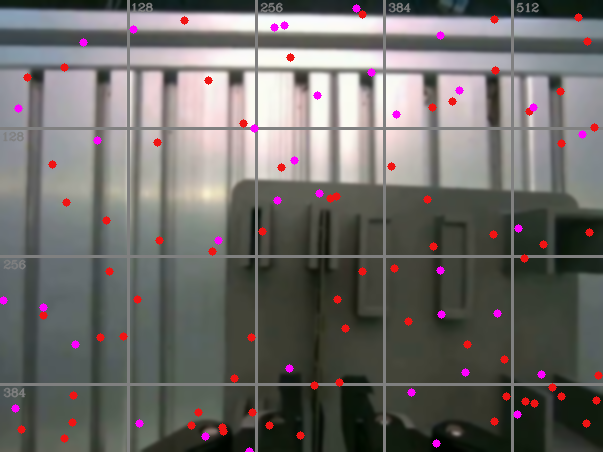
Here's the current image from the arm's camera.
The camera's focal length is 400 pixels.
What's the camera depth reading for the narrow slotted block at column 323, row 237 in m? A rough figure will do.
Roughly 0.21 meters

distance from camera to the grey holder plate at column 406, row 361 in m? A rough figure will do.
Roughly 0.23 meters

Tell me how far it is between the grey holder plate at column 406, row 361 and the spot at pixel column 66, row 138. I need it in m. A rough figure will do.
Roughly 0.24 meters

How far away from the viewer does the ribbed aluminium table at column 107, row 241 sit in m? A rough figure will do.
Roughly 0.23 meters

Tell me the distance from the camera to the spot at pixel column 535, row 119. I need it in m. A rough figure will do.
Roughly 0.25 meters

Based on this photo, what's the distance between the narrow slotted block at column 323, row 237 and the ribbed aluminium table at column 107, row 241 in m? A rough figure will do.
Roughly 0.13 meters

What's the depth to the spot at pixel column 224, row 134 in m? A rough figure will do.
Roughly 0.24 meters

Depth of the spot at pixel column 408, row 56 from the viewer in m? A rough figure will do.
Roughly 0.25 meters

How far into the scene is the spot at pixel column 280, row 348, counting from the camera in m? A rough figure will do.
Roughly 0.22 meters

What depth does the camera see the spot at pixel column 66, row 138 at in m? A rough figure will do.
Roughly 0.23 meters

